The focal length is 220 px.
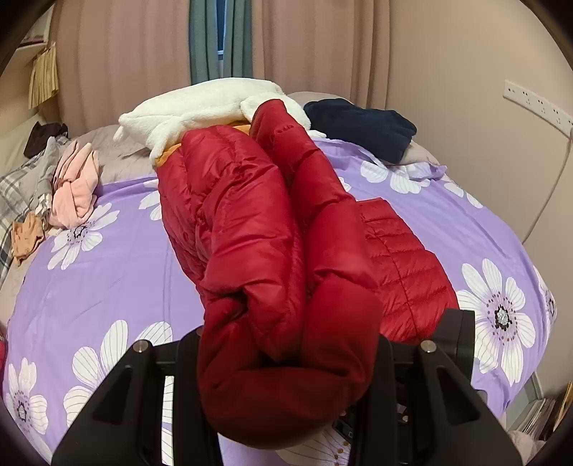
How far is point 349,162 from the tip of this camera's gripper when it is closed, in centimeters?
46.4

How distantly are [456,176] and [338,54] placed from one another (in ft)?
2.931

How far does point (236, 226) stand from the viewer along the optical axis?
78 millimetres

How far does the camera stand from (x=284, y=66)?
911mm

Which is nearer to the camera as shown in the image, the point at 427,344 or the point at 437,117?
the point at 427,344

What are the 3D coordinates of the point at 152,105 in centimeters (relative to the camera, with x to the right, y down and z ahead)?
(-32.5, -31.2, 39.2)

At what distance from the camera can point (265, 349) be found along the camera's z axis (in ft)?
0.208

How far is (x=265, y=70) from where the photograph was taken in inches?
35.92

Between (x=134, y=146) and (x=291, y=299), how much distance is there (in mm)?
714

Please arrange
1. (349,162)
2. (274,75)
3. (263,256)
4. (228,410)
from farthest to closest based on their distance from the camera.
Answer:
1. (274,75)
2. (349,162)
3. (263,256)
4. (228,410)

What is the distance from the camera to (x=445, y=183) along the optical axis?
1.587 feet

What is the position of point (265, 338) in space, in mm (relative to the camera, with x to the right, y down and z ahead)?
(-6, 32, 63)

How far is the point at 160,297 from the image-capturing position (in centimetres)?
25.4

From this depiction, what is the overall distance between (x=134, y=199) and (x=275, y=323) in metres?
0.532

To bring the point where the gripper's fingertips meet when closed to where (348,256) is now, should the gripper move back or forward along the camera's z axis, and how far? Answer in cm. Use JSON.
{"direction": "back", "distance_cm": 5.6}

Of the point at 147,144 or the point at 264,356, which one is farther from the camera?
the point at 147,144

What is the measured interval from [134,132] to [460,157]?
125.7cm

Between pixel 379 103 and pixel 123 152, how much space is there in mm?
1368

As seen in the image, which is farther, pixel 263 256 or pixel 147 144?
pixel 147 144

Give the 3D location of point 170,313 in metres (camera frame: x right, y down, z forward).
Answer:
(-0.146, 0.098, 0.239)

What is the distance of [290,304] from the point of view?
67 mm

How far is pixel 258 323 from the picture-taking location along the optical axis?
6.4 centimetres

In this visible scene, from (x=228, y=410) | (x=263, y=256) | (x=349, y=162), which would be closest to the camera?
(x=228, y=410)

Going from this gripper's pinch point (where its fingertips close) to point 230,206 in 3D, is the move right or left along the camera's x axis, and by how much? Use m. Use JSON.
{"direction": "left", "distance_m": 0.021}

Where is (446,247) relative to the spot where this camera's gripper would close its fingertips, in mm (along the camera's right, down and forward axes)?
(283, -12, 187)

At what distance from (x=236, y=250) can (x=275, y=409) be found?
0.053m

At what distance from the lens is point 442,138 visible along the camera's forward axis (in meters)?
0.833
